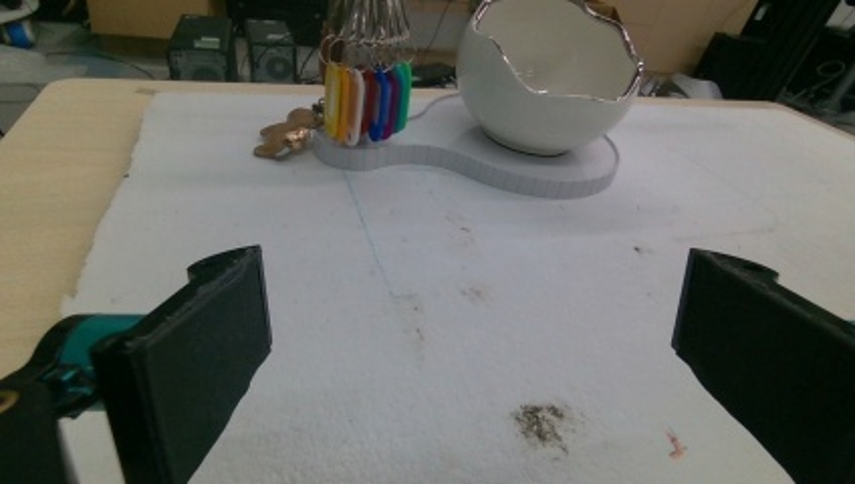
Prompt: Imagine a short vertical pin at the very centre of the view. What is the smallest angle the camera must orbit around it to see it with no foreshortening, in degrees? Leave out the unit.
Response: 38

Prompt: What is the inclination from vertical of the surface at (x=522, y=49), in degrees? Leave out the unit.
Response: 11

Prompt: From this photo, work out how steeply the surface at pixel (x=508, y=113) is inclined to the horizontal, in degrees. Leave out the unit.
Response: 72

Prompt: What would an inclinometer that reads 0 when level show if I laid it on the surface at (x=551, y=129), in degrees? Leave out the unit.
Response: 67

